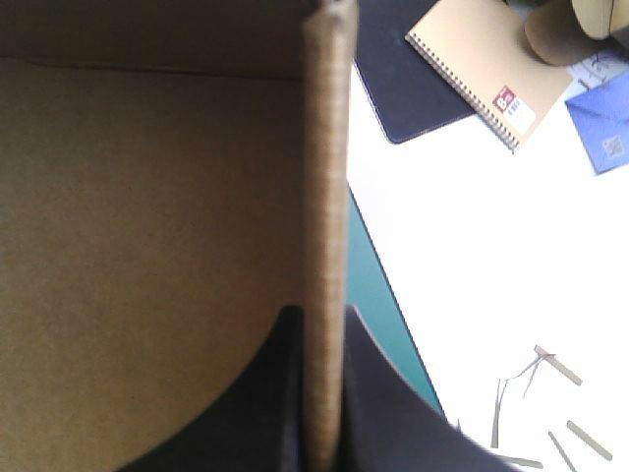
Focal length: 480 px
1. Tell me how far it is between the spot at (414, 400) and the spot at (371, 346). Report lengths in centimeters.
My estimate is 2.0 centimeters.
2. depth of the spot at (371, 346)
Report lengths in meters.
It's about 0.098 meters away.
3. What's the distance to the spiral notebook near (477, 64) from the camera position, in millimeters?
I'd estimate 444 millimeters.
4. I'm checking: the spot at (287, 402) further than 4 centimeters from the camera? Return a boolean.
true
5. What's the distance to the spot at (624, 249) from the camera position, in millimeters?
Approximately 450 millimeters.
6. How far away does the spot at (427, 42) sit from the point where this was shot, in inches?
17.2 inches from the camera.
